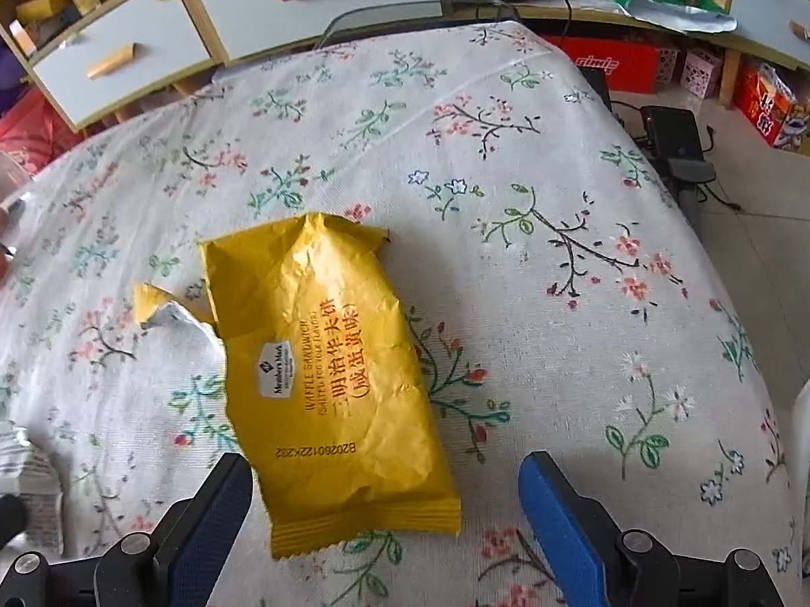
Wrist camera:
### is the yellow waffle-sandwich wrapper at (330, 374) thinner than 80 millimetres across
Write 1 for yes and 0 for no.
1

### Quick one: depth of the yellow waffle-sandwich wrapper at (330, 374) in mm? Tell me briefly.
Somewhere near 132 millimetres.

